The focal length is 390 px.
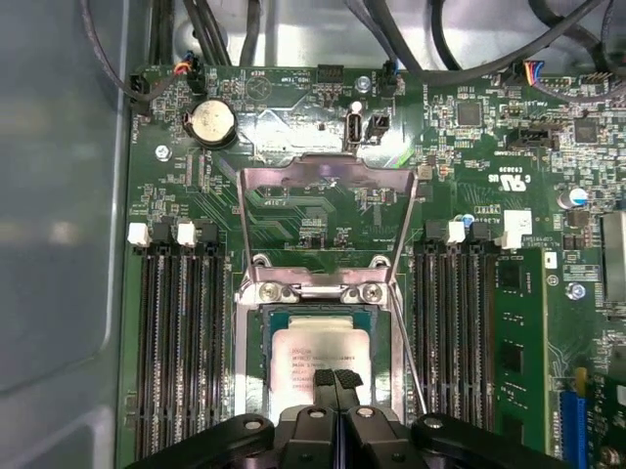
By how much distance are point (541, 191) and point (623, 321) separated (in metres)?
0.072

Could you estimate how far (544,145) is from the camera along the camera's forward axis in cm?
18.6

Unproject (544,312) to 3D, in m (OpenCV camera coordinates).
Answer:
(0.089, 0.028, 0.146)

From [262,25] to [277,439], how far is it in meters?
0.196

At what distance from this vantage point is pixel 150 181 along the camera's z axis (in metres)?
0.181

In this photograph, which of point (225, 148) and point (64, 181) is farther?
point (225, 148)

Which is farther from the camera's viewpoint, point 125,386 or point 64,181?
point 125,386

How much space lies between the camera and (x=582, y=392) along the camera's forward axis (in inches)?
6.61

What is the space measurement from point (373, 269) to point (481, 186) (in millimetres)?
66

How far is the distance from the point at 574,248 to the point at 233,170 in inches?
6.52

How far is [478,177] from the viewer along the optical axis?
0.608ft

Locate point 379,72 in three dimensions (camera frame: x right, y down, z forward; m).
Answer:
(0.033, -0.081, 0.188)

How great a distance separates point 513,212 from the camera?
0.184 meters

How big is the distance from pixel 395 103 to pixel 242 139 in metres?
0.076

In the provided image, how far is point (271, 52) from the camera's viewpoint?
204mm

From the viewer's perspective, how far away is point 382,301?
0.174 metres

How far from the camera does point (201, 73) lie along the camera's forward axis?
0.583ft

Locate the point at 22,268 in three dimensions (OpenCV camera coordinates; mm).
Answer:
(-88, 9, 118)

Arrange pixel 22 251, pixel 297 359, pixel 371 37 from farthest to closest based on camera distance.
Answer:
pixel 371 37
pixel 297 359
pixel 22 251

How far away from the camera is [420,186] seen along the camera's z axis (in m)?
0.184

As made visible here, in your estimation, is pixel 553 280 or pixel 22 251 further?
pixel 553 280

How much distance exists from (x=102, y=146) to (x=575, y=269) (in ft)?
0.728

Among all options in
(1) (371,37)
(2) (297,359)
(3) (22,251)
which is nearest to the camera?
(3) (22,251)
